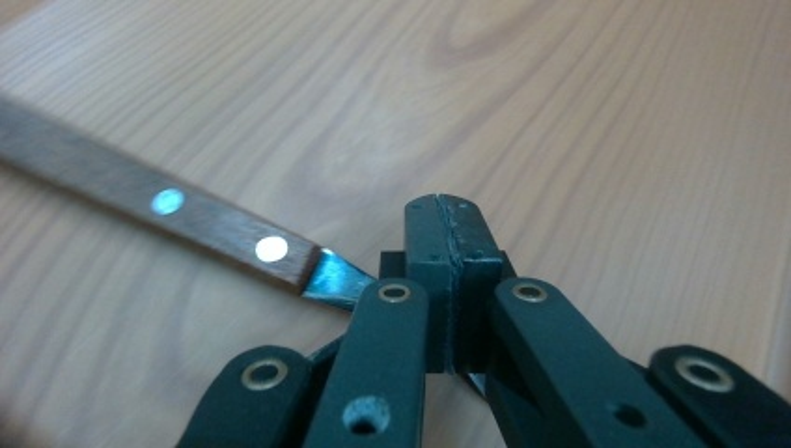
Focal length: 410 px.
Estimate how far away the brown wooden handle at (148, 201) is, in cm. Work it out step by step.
True span ≈ 1.3 cm
Opposite edges: (141, 218), (162, 173)
Span in pixels = √((162 - 141)² + (218 - 173)²) = 50 px
Distance = focal length × true span / span in pixels = 410 × 1.3 / 50 = 10.7 cm
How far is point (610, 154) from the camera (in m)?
0.140
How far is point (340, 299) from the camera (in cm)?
9.9
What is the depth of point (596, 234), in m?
0.129
